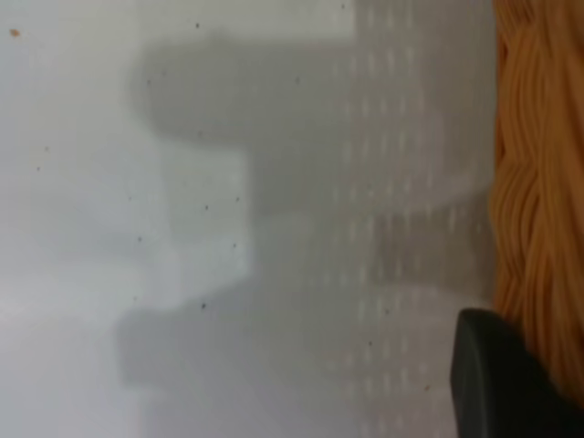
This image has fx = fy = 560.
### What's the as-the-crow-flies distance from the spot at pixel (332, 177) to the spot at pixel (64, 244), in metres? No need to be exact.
0.09m

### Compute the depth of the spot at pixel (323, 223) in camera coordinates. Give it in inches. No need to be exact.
7in

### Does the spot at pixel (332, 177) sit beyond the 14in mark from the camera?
No

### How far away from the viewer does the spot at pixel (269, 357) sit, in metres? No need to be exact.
0.19m

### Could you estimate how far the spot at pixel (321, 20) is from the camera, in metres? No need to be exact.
0.17m

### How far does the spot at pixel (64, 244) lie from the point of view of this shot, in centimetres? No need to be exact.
18cm

